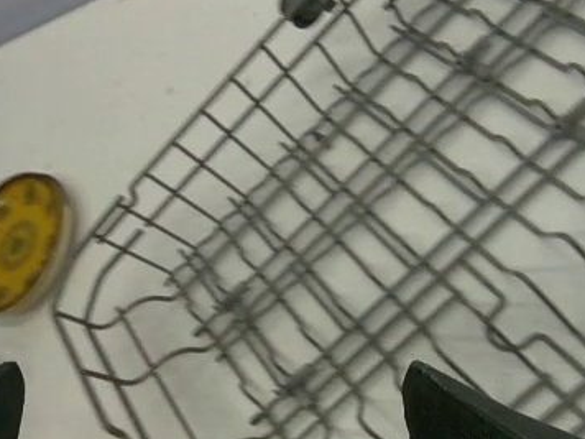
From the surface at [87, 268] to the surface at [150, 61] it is 8.4 inches.
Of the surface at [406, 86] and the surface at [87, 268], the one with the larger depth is the surface at [87, 268].
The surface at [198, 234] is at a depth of 20.7 inches.
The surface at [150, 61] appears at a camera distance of 25.2 inches.
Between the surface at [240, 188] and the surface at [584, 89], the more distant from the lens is the surface at [240, 188].
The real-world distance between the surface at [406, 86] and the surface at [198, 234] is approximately 7.7 inches.
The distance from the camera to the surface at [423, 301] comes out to 16.2 inches.
